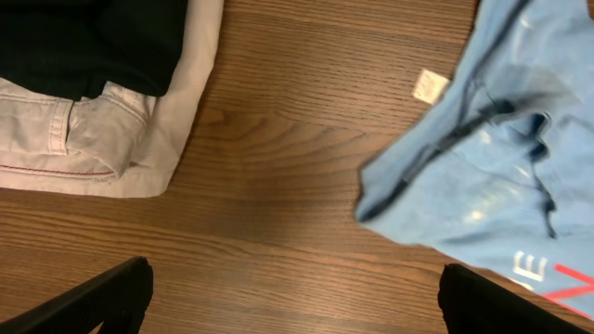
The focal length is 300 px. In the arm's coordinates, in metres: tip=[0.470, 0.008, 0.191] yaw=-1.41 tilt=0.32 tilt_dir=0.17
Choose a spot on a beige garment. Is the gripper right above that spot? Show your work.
Beige garment: pixel (97, 147)
Spot straight below the gripper: (297, 176)
Offset right in the picture ≈ -0.119 m
Offset up in the picture ≈ 0.034 m
Picture right, in the arm's axes = (cos(yaw), sin(yaw)) = (cos(-1.41), sin(-1.41)) = (0.160, -0.987)
Picture up, in the arm's axes = (-sin(yaw), cos(yaw)) = (0.987, 0.160)
Move = offset right × picture right + offset up × picture up = -0.119 × (0.160, -0.987) + 0.034 × (0.987, 0.160) = (0.015, 0.123) m
Goal = tip + move = (0.470, 0.008) + (0.015, 0.123) = (0.485, 0.131) m
Length of the move = √(0.015² + 0.123²) = 0.124 m
Lined up (within 0.02 m)? 0.124 ≥ 0.02, so no
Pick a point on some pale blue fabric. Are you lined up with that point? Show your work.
Pale blue fabric: pixel (494, 202)
Spot straight below the gripper: (297, 176)
Offset right in the picture ≈ 0.192 m
Offset up in the picture ≈ -0.024 m
Picture right, in the arm's axes = (cos(yaw), sin(yaw)) = (cos(-1.41), sin(-1.41)) = (0.160, -0.987)
Picture up, in the arm's axes = (-sin(yaw), cos(yaw)) = (0.987, 0.160)
Move = offset right × picture right + offset up × picture up = 0.192 × (0.160, -0.987) + (-0.024) × (0.987, 0.160) = (0.007, -0.193) m
Goal = tip + move = (0.470, 0.008) + (0.007, -0.193) = (0.477, -0.185) m
Length of the move = √(0.007² + (-0.193)²) = 0.193 m
Lined up (within 0.02 m)? 0.193 ≥ 0.02, so no
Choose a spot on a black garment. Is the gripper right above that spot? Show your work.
Black garment: pixel (79, 43)
Spot straight below the gripper: (297, 176)
Offset right in the picture ≈ -0.114 m
Offset up in the picture ≈ 0.089 m
Picture right, in the arm's axes = (cos(yaw), sin(yaw)) = (cos(-1.41), sin(-1.41)) = (0.160, -0.987)
Picture up, in the arm's axes = (-sin(yaw), cos(yaw)) = (0.987, 0.160)
Move = offset right × picture right + offset up × picture up = -0.114 × (0.160, -0.987) + 0.089 × (0.987, 0.160) = (0.070, 0.127) m
Goal = tip + move = (0.470, 0.008) + (0.070, 0.127) = (0.540, 0.135) m
Length of the move = √(0.070² + 0.127²) = 0.145 m
Lined up (within 0.02 m)? 0.145 ≥ 0.02, so no
